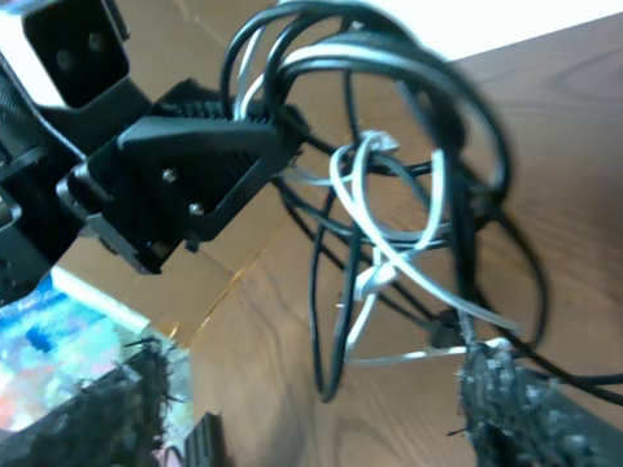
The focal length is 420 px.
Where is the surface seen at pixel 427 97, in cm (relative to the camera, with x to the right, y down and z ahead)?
(3.5, -4.1, 12.8)

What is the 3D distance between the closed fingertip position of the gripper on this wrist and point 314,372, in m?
0.45

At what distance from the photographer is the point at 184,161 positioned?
0.19m

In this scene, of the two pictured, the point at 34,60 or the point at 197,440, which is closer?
the point at 34,60

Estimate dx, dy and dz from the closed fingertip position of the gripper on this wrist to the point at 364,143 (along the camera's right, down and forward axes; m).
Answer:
(0.022, -0.069, 0.066)

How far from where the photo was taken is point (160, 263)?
0.22 m

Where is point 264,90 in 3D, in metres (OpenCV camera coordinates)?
(-0.018, -0.053, 0.156)

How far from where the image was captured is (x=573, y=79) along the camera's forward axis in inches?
19.07

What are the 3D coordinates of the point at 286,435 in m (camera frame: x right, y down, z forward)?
(-0.030, 0.236, 0.492)

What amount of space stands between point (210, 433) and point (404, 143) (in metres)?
0.55

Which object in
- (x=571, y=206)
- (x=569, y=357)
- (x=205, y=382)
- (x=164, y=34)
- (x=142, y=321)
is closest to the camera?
(x=569, y=357)

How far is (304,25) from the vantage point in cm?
13.3

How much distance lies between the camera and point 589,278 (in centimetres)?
32.4

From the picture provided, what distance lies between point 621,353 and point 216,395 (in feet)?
1.94

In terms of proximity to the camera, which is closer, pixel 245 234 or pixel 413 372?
pixel 413 372

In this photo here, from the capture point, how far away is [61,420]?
0.223 ft

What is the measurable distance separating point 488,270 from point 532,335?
0.09 m

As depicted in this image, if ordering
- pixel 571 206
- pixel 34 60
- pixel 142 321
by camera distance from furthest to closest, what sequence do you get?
1. pixel 142 321
2. pixel 571 206
3. pixel 34 60

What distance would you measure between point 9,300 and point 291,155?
0.22 m

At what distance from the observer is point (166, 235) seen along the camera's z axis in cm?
21.6

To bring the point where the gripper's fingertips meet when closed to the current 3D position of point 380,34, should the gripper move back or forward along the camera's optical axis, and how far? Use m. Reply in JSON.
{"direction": "forward", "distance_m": 0.032}

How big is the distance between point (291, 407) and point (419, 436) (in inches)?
8.13

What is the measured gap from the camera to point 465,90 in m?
0.12

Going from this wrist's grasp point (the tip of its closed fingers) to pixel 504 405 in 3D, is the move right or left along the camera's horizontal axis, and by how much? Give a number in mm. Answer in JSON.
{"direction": "right", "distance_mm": 36}

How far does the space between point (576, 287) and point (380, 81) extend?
0.76 metres

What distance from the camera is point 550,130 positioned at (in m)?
0.46

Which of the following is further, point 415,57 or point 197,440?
point 197,440
